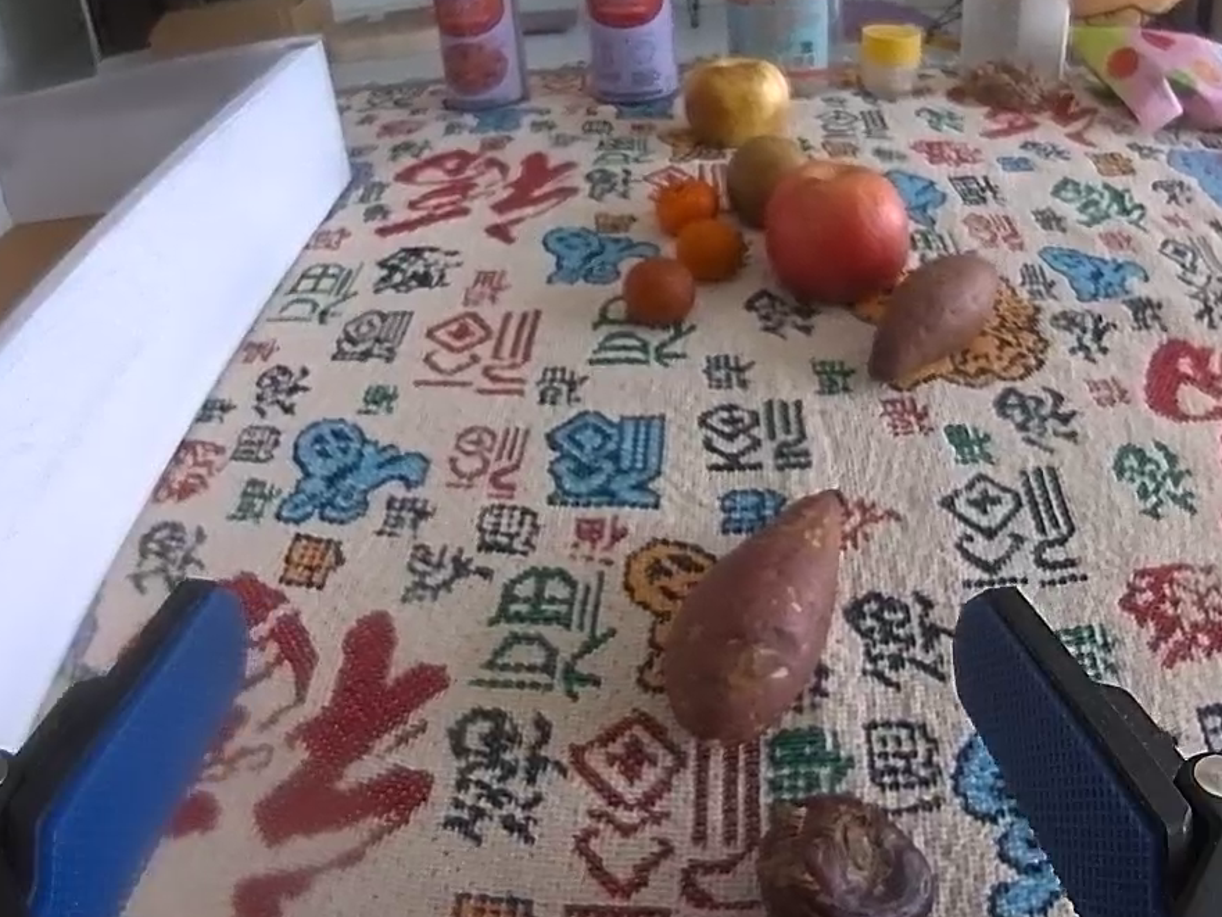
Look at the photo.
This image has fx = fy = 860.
1. Turning the picture 90 degrees anticlockwise into portrait, which half would hold the red apple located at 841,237, the bottom or top? Answer in JSON.
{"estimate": "top"}
2. If a flash went off at the camera, which object would its light reach last, the dark wrinkled round fruit located at 849,883 or the red apple? Answer in JSON.
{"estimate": "the red apple"}
3. If depth keying removed only the more distant of the dark wrinkled round fruit located at 849,883 and the red apple, would the red apple stay in the picture? Answer in JSON.
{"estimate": "no"}
4. Sweeping sideways from the photo's centre, which direction gets you to the edge without ever passing the red apple, left or right? Answer in JSON.
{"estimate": "left"}
5. One statement says the dark wrinkled round fruit located at 849,883 is right of the image centre; another says it is left. Which should be accepted, the first or the second? Answer in JSON.
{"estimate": "the first"}
6. Ranked by vertical place in the image, with rank 1 nearest the top edge, which of the dark wrinkled round fruit located at 849,883 or the red apple has the lower-numbered rank? Answer in JSON.
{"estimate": "the red apple"}
